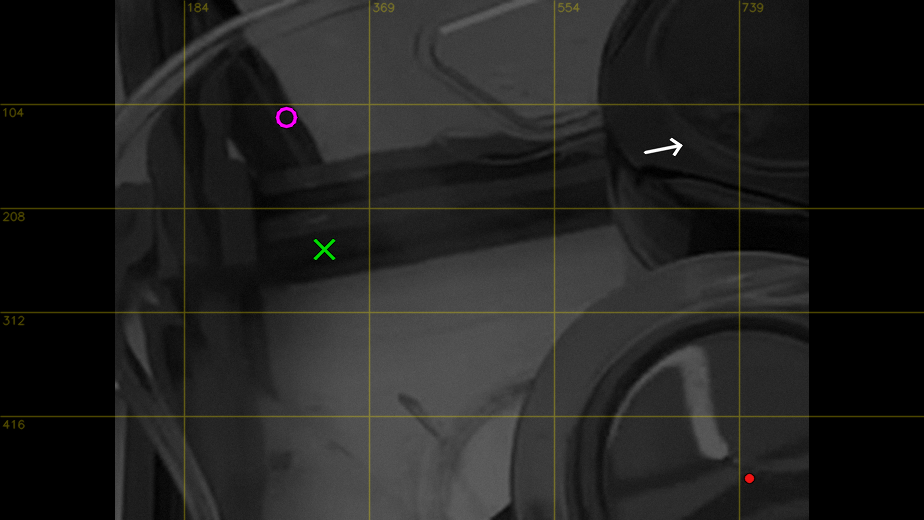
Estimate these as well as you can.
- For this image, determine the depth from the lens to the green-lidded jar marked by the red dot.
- It's roughly 76 mm from the lens.
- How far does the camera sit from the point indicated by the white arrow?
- Estimated at 97 mm.
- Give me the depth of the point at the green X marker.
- About 213 mm.
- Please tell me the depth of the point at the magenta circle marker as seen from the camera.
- About 224 mm.
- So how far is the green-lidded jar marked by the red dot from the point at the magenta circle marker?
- They're about 168 mm apart.
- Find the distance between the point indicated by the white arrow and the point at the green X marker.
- Close to 127 mm.
